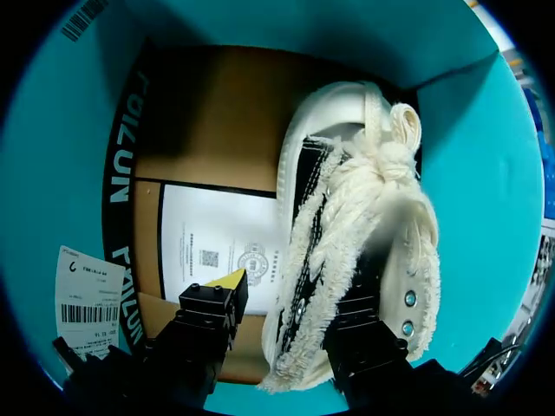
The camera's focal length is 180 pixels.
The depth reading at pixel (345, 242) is 0.060 m.
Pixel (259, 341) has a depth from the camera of 0.152 m.
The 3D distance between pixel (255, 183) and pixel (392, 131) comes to 0.103 m.
